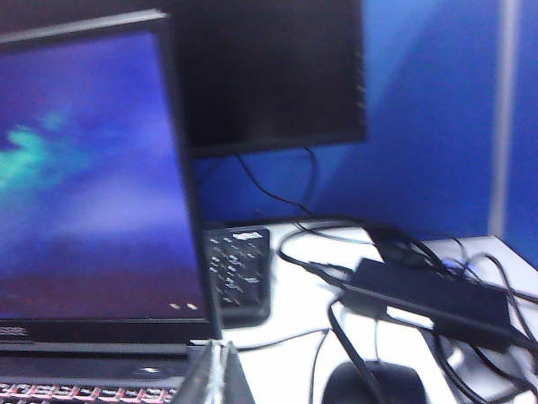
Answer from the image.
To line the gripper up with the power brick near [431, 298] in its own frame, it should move 150 millimetres right and 174 millimetres down.
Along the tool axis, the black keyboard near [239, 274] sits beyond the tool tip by 240 millimetres.
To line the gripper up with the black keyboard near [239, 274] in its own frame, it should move 14 millimetres left and 206 millimetres down.
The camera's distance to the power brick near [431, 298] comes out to 339 millimetres.
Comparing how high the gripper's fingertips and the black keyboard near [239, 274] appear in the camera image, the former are lower.
